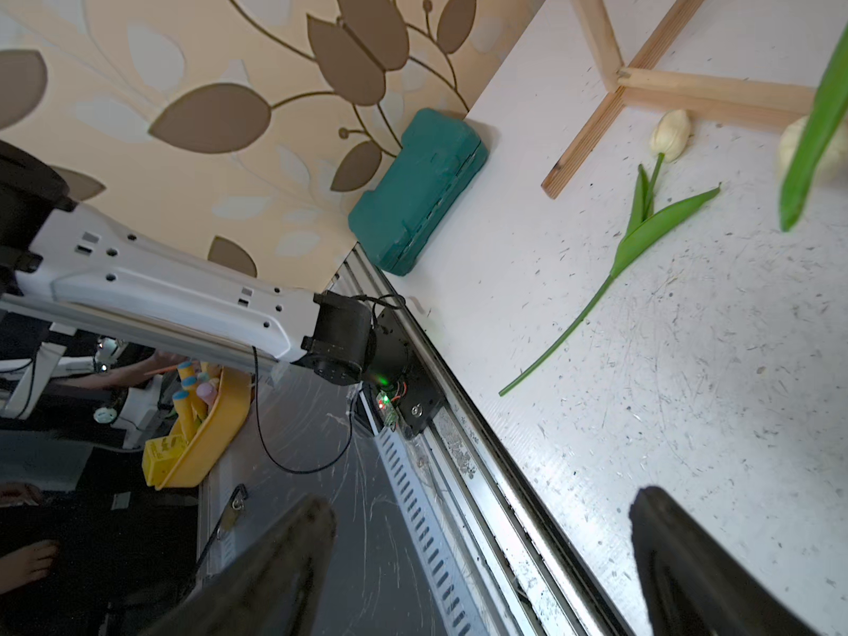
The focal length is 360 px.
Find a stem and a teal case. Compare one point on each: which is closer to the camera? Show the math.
Stem: pixel (609, 279), depth ≈ 35.0 cm
Teal case: pixel (397, 213), depth ≈ 54.8 cm
Compare the depths: 35.0 < 54.8
Closer to the camera: stem
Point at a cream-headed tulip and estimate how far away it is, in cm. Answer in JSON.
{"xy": [669, 138], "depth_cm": 33.7}
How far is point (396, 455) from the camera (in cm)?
44.4
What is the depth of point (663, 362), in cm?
29.9
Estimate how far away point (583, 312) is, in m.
0.356
